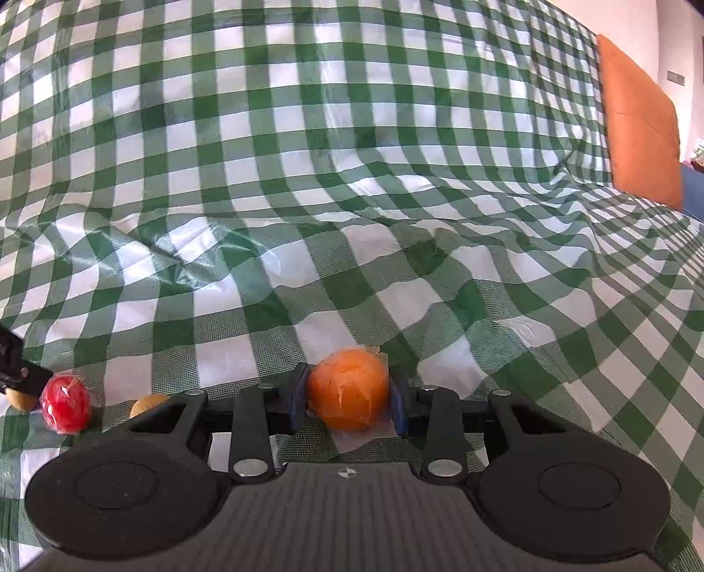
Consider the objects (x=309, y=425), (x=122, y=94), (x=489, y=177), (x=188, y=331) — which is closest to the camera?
(x=309, y=425)

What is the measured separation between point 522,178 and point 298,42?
37.1cm

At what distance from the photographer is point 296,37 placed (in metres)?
0.30

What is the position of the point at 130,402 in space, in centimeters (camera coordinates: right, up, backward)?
(-11.5, -5.7, -13.8)

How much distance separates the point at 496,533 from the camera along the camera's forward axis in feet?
0.12

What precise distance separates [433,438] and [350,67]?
0.40m

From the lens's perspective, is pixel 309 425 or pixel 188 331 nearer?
pixel 309 425

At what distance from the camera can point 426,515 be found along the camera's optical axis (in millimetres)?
44

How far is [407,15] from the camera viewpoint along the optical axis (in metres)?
0.32

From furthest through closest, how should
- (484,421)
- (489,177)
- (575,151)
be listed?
1. (575,151)
2. (489,177)
3. (484,421)

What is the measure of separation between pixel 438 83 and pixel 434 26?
94 mm

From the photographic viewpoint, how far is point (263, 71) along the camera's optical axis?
0.985 ft

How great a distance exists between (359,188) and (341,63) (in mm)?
170

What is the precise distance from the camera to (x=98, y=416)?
0.416 feet

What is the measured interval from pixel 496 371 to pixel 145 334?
20.1 centimetres

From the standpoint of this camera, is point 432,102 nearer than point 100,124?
No

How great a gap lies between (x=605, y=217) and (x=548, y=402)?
40.3 cm

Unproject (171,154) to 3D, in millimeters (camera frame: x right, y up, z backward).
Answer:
(-190, 150, -290)

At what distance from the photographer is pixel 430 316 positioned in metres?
0.18

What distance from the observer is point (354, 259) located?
21.8 cm

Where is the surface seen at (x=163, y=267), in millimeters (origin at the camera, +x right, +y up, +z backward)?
(-141, 21, -220)

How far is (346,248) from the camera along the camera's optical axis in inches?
8.67

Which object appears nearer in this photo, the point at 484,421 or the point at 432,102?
the point at 484,421
